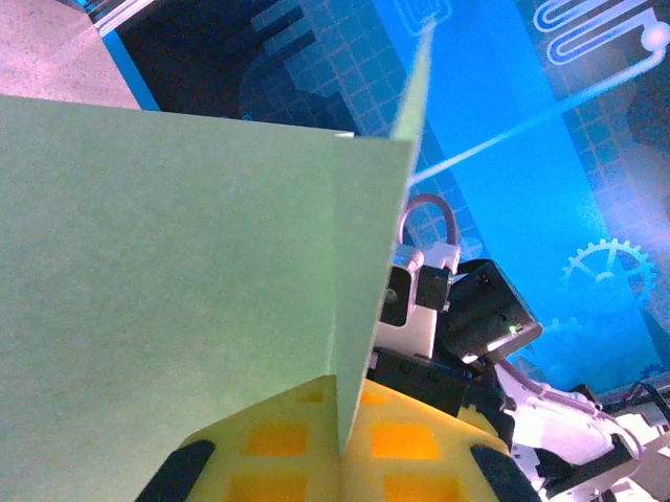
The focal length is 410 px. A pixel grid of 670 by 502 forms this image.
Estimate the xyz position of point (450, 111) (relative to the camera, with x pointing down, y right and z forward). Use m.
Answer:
(-0.229, 0.190, 0.667)

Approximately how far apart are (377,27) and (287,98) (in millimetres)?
189

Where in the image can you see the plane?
(190, 272)

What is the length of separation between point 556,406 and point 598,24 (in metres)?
0.564

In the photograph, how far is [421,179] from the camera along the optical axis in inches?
27.55

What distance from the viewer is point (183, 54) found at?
72.6 cm

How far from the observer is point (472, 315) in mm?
279

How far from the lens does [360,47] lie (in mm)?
676

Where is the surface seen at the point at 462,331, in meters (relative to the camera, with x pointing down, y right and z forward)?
(0.056, 0.088, 0.281)

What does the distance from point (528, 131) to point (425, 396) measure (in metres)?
0.575

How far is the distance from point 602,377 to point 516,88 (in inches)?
21.11

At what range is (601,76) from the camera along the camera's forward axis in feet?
2.029

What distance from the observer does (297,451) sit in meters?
0.066

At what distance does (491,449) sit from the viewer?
0.062m

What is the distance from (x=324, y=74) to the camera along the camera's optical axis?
0.696 metres

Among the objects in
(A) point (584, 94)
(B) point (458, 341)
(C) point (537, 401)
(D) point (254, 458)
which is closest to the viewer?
(D) point (254, 458)

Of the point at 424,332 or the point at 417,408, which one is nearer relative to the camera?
the point at 417,408

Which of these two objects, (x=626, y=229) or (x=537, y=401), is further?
(x=626, y=229)
